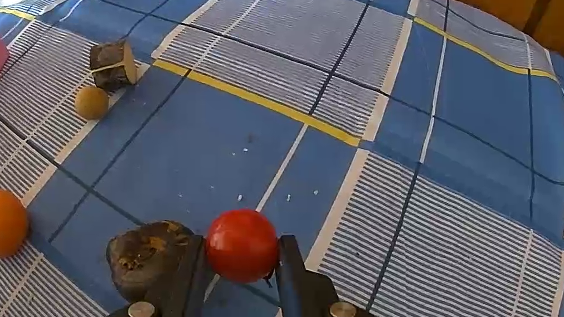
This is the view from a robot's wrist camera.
Where along the depth axis is the small red tomato, counting from the camera?
Roughly 108 mm from the viewpoint.
Quick check: width of the small red tomato?
Roughly 24 mm.
How far does the small tan ball at x=91, y=102 lie from the point of view of this shot?
I'd say 218 mm.
